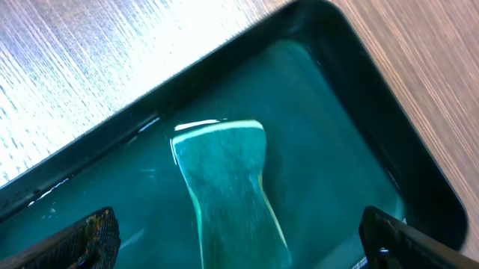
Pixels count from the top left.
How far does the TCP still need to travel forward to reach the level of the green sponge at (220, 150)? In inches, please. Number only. 1.9
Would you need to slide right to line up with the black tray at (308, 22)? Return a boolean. True
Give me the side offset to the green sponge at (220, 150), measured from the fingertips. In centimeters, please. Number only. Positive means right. -1.0
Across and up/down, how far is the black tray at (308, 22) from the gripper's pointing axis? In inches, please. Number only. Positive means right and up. 1.8, 2.7
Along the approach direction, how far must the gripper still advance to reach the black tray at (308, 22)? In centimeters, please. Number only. 10.6
